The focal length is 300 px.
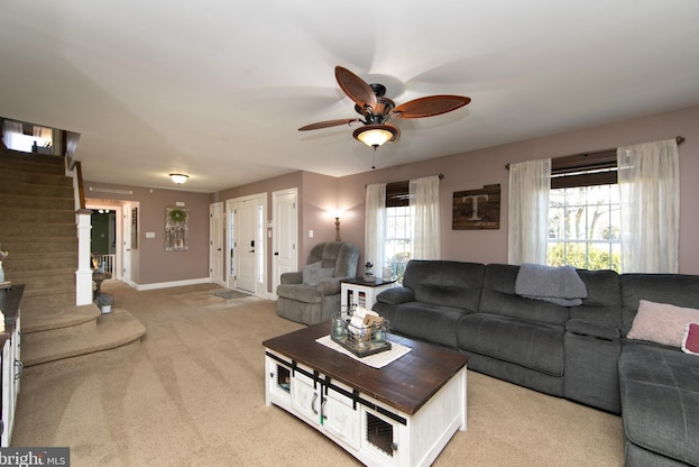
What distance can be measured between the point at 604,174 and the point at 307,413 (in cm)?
349

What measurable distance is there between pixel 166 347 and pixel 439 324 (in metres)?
2.95

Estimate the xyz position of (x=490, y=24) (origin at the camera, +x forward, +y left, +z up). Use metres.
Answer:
(1.59, -0.75, 1.11)

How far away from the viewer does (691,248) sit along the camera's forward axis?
8.50ft

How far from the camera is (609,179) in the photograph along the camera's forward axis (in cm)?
295

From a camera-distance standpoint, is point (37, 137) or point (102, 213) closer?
point (37, 137)

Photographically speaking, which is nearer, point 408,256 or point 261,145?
point 261,145

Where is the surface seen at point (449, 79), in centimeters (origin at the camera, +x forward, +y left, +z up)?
(212, -71, 110)

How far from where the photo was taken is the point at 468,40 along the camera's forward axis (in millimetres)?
1718

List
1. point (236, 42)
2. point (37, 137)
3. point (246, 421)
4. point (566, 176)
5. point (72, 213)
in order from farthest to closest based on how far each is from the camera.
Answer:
point (37, 137)
point (72, 213)
point (566, 176)
point (246, 421)
point (236, 42)

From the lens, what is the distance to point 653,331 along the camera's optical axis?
2.21m

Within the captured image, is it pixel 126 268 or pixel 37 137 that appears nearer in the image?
pixel 37 137

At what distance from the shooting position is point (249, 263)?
635cm

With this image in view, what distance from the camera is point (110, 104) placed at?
2555 millimetres

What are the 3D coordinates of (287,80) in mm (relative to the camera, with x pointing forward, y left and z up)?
(2151, 443, 1100)

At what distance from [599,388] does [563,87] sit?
7.35 ft

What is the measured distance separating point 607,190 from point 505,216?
0.97 meters

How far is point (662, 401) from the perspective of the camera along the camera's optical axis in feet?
4.95

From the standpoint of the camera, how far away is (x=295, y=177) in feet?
17.2

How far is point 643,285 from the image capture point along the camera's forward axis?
2514 millimetres

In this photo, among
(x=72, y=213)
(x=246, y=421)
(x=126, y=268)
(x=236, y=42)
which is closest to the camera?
(x=236, y=42)

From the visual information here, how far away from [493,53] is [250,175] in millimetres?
4664

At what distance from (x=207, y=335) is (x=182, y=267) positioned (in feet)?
13.7
